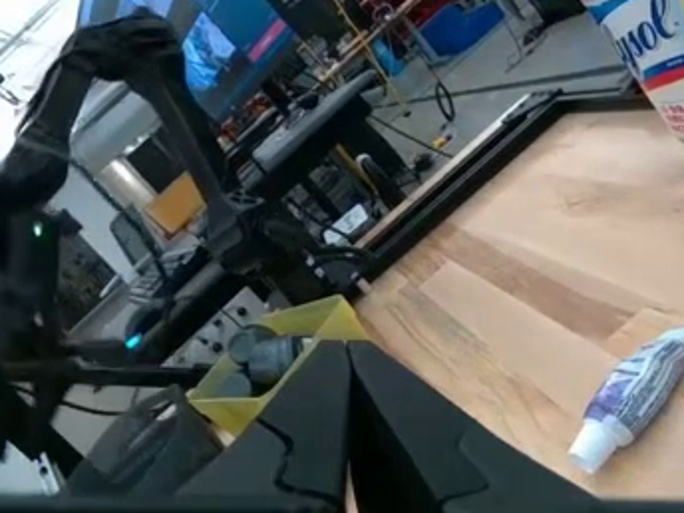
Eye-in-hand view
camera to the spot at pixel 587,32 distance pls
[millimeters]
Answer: 4274 mm
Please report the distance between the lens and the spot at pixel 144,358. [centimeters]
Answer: 112.9 cm
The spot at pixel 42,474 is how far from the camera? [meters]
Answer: 0.733 m
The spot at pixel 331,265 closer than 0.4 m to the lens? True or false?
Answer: false
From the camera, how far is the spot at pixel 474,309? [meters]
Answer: 0.556 m
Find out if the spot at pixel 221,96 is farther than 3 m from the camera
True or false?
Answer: false
